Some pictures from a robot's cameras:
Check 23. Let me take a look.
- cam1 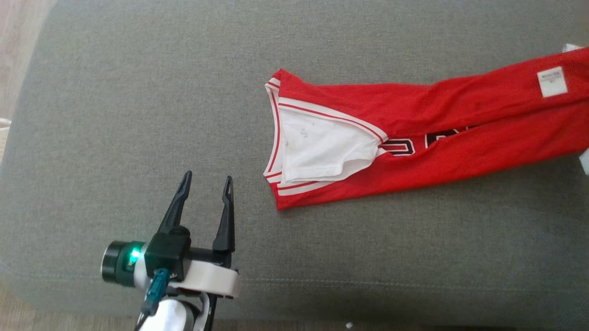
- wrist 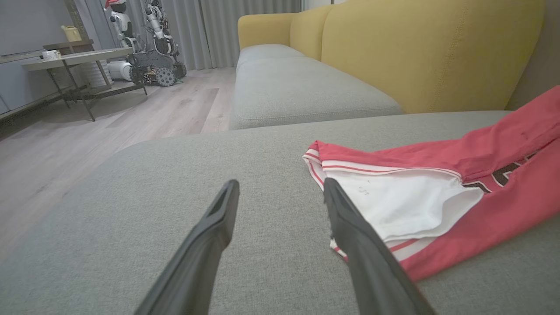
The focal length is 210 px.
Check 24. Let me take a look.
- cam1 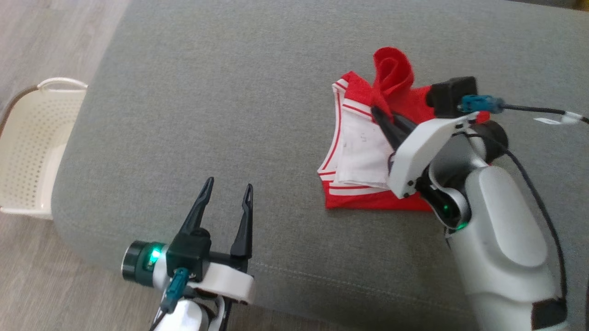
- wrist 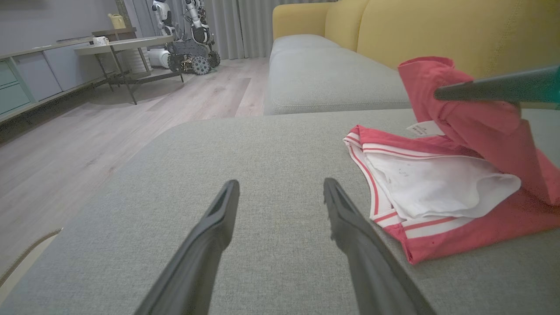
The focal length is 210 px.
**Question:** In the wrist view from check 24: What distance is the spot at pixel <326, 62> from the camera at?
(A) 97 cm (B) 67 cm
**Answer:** A

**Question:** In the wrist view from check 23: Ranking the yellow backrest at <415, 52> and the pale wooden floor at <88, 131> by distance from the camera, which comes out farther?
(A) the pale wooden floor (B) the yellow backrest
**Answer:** A

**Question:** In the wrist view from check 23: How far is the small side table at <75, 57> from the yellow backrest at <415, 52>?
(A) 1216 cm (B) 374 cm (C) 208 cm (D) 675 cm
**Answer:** C

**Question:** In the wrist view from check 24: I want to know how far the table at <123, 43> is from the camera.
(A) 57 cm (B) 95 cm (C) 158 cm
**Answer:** C

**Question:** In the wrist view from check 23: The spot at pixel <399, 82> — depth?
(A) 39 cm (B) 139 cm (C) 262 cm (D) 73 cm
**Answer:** D

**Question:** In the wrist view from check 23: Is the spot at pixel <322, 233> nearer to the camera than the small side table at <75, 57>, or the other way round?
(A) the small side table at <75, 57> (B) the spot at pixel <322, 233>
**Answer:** B

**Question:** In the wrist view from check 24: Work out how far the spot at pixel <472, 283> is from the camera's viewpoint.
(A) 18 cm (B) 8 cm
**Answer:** A

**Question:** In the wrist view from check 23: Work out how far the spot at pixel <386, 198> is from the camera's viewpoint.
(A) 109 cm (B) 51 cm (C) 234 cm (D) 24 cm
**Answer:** D

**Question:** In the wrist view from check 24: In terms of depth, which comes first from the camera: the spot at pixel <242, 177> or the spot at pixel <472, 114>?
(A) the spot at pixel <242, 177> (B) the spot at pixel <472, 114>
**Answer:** B

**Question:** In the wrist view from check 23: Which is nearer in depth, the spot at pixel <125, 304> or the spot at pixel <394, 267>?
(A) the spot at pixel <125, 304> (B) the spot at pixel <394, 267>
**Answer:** B

